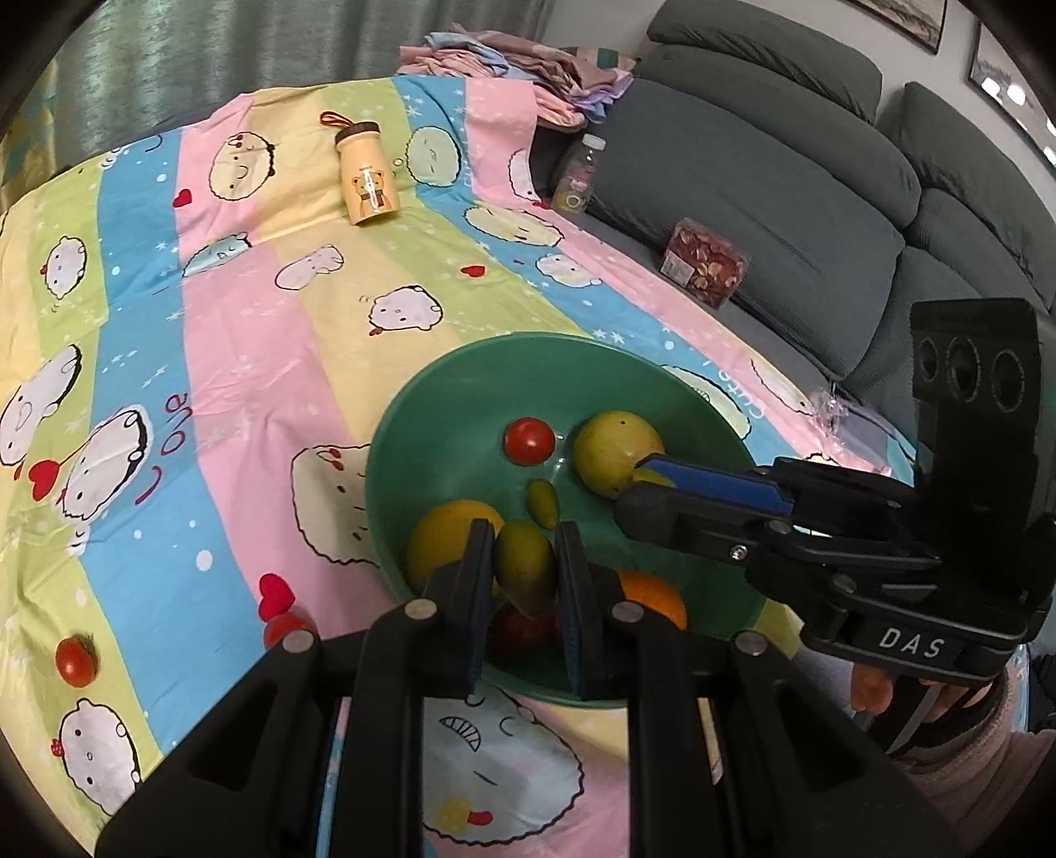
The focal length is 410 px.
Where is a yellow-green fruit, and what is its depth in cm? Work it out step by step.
Location: (611, 449)
Opposite edges: (573, 464), (662, 442)
Span in pixels = √((662 - 573)² + (464 - 442)²) = 92 px
Actual span ≈ 5.8 cm
Depth = focal length · actual span / span in pixels = 410 · 5.8 / 92 = 25.8 cm
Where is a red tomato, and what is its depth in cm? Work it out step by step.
Location: (528, 441)
Opposite edges: (503, 441), (556, 441)
Span in pixels = 556 - 503 = 53 px
Actual span ≈ 3.4 cm
Depth = focal length · actual span / span in pixels = 410 · 3.4 / 53 = 26.3 cm
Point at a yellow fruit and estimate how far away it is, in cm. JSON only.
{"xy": [443, 535], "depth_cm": 17.7}
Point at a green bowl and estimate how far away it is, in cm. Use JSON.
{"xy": [423, 410], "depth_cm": 20.5}
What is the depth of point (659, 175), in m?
0.578
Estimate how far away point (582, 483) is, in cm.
26.7
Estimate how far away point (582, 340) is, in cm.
24.8
